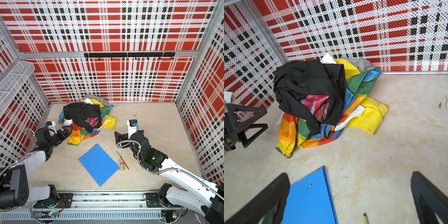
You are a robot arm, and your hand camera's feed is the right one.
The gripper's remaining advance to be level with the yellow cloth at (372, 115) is 28.6 cm.
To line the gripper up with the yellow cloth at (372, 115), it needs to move 7.1 cm to the right.
